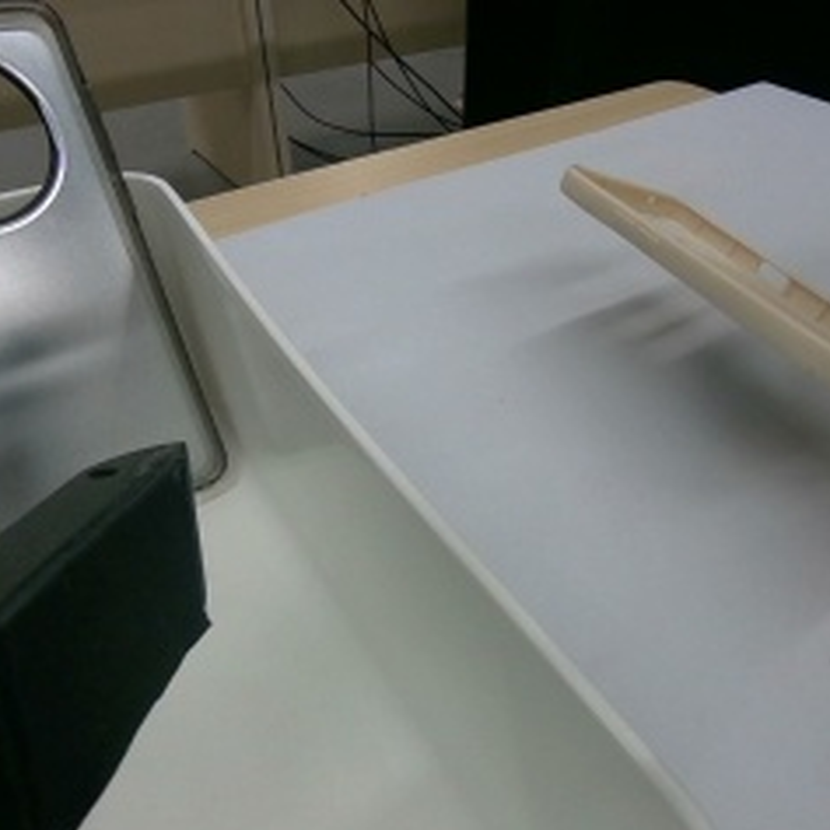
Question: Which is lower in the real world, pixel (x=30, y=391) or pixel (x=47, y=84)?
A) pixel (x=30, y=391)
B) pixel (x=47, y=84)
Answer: A)

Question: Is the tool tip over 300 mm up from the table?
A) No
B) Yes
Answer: A)

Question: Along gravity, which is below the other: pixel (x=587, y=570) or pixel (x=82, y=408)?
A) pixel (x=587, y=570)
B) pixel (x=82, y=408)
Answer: A)

